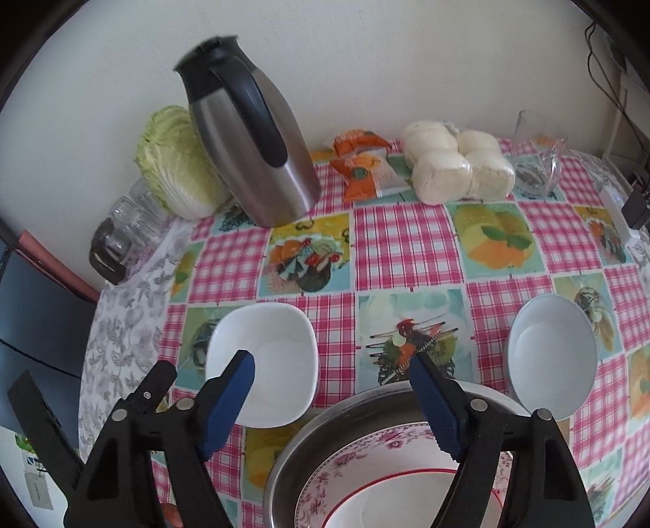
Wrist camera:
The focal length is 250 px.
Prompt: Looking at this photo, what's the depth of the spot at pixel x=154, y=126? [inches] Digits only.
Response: 9.1

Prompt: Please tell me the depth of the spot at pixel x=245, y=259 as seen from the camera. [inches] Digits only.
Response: 13.1

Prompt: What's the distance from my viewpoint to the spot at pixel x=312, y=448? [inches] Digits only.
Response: 6.1

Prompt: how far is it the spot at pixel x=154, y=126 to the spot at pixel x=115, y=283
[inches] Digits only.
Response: 13.1

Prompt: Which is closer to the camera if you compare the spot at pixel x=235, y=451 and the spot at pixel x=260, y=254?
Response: spot at pixel x=235, y=451

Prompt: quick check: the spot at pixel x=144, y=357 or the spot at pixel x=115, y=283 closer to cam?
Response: spot at pixel x=144, y=357

